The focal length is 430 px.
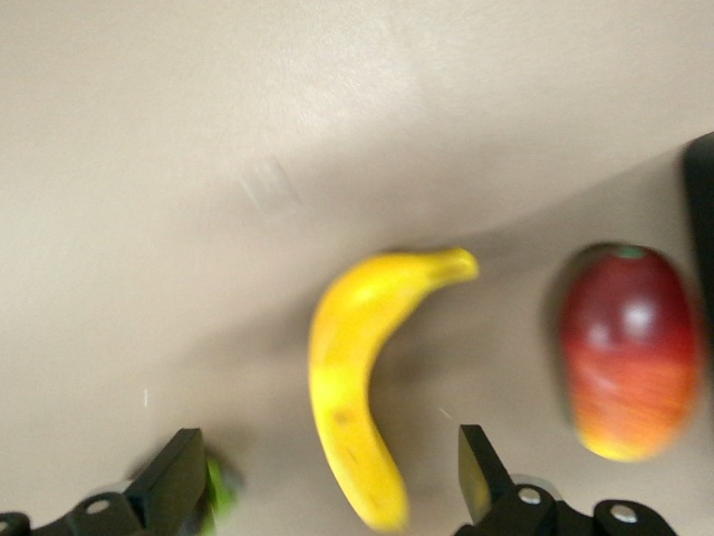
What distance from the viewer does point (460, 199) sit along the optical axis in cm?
23.2

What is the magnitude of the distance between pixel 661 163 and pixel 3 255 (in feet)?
1.211

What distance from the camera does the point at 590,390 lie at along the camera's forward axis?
21.8cm

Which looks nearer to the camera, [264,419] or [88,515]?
[88,515]

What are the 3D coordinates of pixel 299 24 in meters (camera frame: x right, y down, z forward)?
(-0.029, -0.120, 0.207)

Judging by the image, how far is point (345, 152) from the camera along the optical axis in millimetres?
226

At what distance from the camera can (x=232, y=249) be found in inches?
9.68

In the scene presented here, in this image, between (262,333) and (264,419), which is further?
(264,419)

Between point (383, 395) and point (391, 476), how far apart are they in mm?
47

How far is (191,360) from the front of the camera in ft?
0.887

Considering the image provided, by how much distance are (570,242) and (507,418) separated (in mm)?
118

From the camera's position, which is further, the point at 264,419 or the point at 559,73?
the point at 264,419

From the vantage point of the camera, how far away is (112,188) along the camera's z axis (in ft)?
0.777

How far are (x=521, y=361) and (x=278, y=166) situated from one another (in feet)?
0.597

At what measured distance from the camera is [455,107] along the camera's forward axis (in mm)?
217

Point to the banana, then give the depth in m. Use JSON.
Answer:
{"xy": [358, 379], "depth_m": 0.229}

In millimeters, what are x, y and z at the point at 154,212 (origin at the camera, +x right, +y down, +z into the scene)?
(-115, -34, 240)

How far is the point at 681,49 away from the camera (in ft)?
0.671
